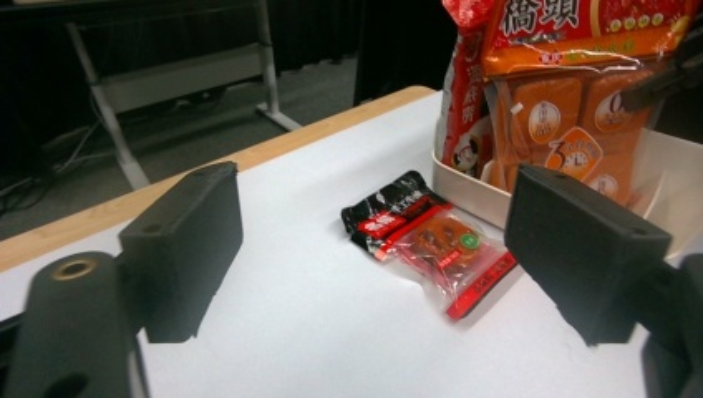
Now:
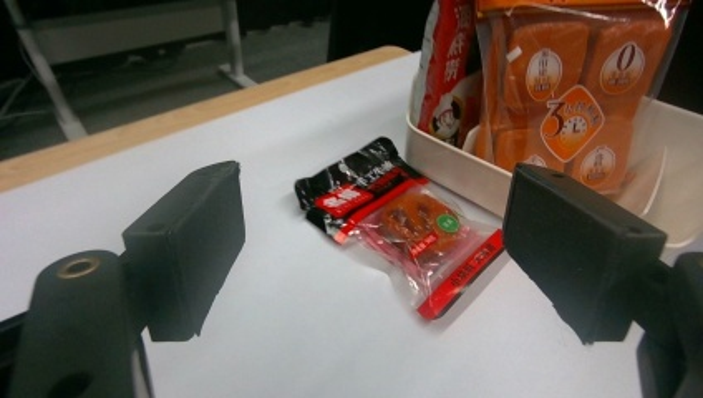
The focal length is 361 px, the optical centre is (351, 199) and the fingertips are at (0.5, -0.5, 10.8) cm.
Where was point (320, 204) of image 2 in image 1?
[362, 228]
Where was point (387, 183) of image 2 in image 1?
[417, 209]
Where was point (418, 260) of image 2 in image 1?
[445, 272]
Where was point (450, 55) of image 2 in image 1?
[465, 103]
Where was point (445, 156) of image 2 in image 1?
[465, 185]
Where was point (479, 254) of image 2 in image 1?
[498, 266]
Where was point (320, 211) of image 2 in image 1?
[363, 234]
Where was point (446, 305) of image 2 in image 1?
[470, 308]
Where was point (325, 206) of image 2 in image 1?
[367, 229]
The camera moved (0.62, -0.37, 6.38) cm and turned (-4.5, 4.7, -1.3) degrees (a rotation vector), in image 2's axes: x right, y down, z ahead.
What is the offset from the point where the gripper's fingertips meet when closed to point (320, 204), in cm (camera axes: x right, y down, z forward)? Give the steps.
In image 1: (362, 228)
Lens distortion: small
Corrected for the turn = (362, 228) rotated by (4.5, -4.7, 1.3) degrees = (332, 199)
Parallax in x = 332 − 320 = 12 px
Pixels from centre = 332 − 351 = -19 px
Depth = (focal length × move right − pixels from centre × move ahead) ÷ parallax = (361 × 0.62 − (-19) × 6.38) ÷ 12 = (223.82 − (-121.22)) ÷ 12 = 345.04 ÷ 12 = 28.8 cm
Right of the camera = (x − centre x) × depth ÷ focal length = (320 − 351) × 28.8 ÷ 361 = -2.5 cm
Down from the camera = (y − centre y) × depth ÷ focal length = (204 − 199) × 28.8 ÷ 361 = 0.4 cm
Offset = (right, down, depth) − fingertips = (-2.5, 0.4, 28.8) − (0.5, -0.5, 10.8) = (-3.0, 0.9, 18.0) cm
Between the fingers? no
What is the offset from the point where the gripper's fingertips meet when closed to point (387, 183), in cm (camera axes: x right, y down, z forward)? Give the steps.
In image 1: (417, 209)
Lens distortion: small
Corrected for the turn = (417, 209) rotated by (4.5, -4.7, 1.3) degrees = (387, 182)
Parallax in y = 182 − 183 = -1 px, too small to triangulate
Depth ≈ 31.8 cm
Right of the camera = (x − centre x) × depth ÷ focal length = (387 − 351) × 31.8 ÷ 361 = 3.2 cm
Down from the camera = (y − centre y) × depth ÷ focal length = (183 − 199) × 31.8 ÷ 361 = -1.4 cm
Offset = (right, down, depth) − fingertips = (3.2, -1.4, 31.8) − (0.5, -0.5, 10.8) = (2.7, -0.9, 21.0) cm
Between the fingers? no
